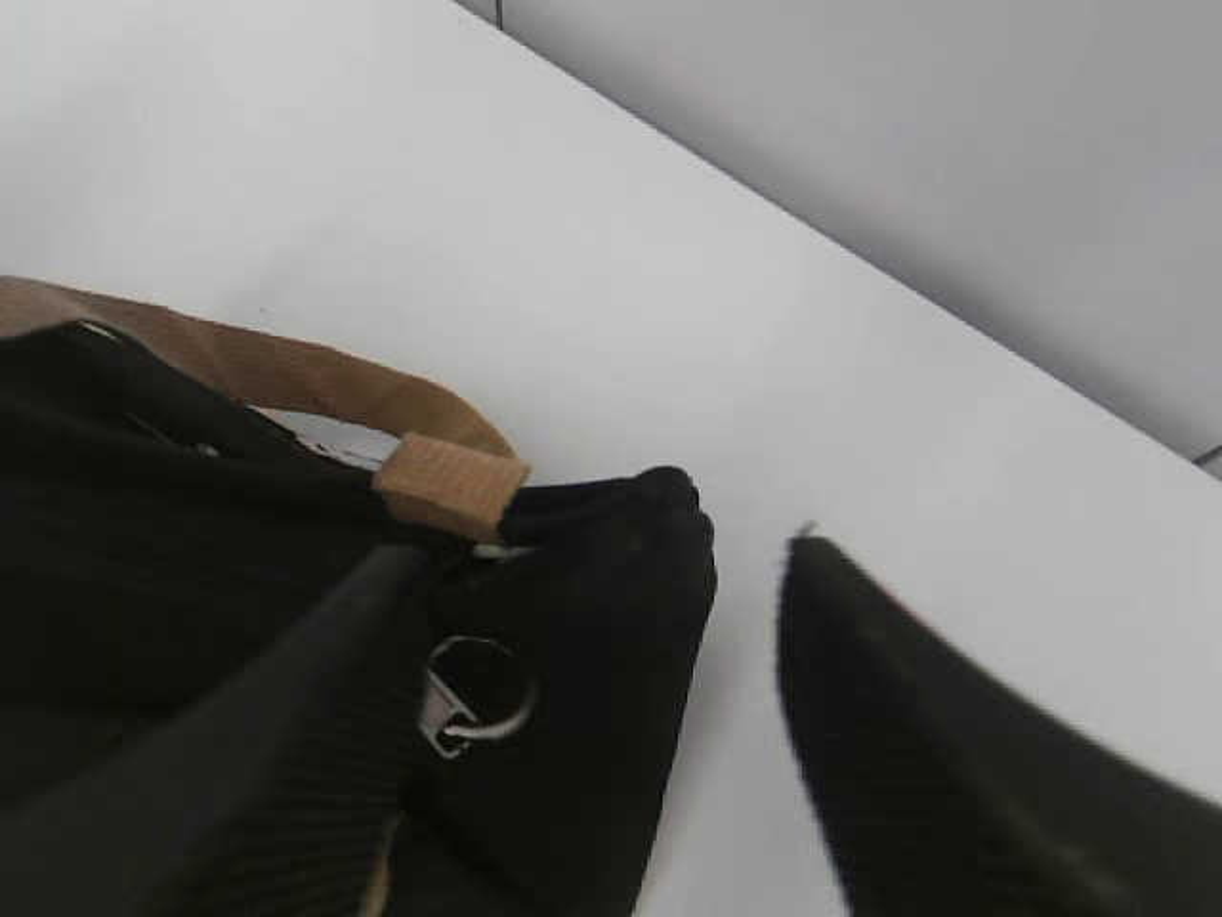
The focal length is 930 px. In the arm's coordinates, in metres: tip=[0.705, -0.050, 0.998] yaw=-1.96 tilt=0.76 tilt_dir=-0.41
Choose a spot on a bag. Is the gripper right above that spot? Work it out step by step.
Bag: pixel (291, 663)
Spot straight below the gripper: (583, 704)
Offset right in the picture ~ -0.031 m
Offset up in the picture ~ -0.007 m, after correcting for the viewing angle (in raw pixels, the point is above the landing spot)
Picture right, in the arm's axes = (cos(yaw), sin(yaw)) = (cos(-1.96), sin(-1.96)) = (-0.379, -0.925)
Picture up, in the arm's axes = (-sin(yaw), cos(yaw)) = (0.925, -0.379)
Move = offset right * picture right + offset up * picture up = -0.031 * (-0.379, -0.925) + (-0.007) * (0.925, -0.379) = (0.005, 0.031) m
Target = tip + move = (0.705, -0.050) + (0.005, 0.031) = (0.710, -0.019) m
Distance to move = sqrt(0.005**2 + 0.031**2) = 0.031 m
Lined up (within 0.02 m)? 0.031 >= 0.02, so no
